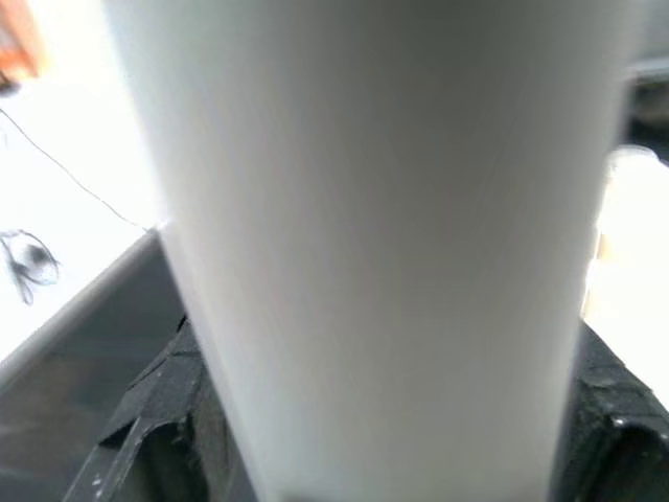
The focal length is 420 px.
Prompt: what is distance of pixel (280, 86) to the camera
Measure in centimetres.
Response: approximately 4.2cm

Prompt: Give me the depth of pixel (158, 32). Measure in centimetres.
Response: approximately 4.3cm

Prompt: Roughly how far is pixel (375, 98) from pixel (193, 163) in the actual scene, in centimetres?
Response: approximately 2.2cm

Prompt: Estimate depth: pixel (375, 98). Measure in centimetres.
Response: approximately 4.2cm

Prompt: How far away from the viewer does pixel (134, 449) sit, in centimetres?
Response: approximately 5.8cm

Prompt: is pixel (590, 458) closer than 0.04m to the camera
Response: nope

